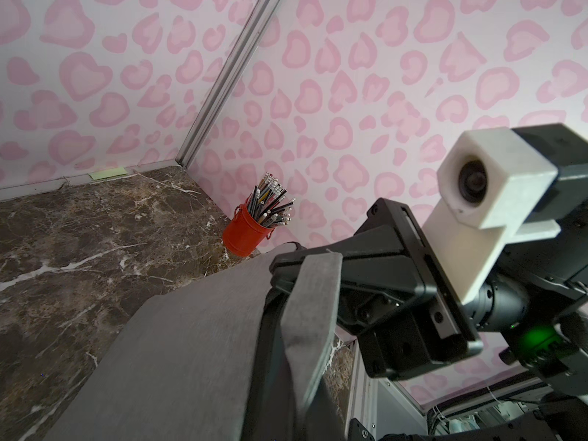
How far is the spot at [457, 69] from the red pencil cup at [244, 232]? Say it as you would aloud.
fifty-six centimetres

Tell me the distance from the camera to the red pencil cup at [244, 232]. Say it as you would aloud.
fifty-nine centimetres

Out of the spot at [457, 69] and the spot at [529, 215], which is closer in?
the spot at [529, 215]

